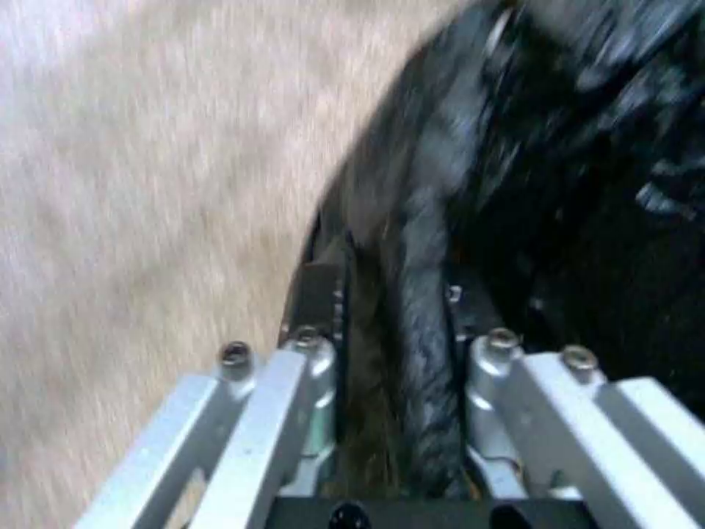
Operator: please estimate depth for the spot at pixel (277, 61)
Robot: 42 centimetres.
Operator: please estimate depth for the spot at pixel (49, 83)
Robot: 34 centimetres.
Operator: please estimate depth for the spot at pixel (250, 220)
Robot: 36 centimetres.
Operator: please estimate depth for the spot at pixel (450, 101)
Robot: 12 centimetres.
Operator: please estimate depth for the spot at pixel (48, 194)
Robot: 31 centimetres.
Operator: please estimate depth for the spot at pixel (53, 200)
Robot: 31 centimetres.
